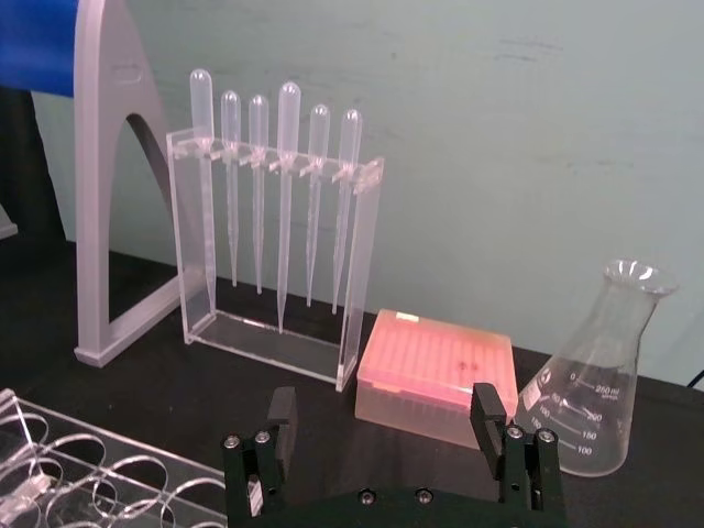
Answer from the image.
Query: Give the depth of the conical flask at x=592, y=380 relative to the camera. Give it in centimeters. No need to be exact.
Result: 29 cm
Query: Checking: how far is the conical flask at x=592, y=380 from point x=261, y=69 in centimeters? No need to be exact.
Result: 63 cm
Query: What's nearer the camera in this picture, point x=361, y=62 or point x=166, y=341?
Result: point x=166, y=341
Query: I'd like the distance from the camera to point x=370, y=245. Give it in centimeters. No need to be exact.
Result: 34 cm
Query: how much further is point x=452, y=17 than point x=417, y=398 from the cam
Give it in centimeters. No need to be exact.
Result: 27 cm
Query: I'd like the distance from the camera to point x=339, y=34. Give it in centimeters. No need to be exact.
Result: 63 cm
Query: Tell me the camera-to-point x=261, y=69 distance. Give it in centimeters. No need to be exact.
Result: 68 cm
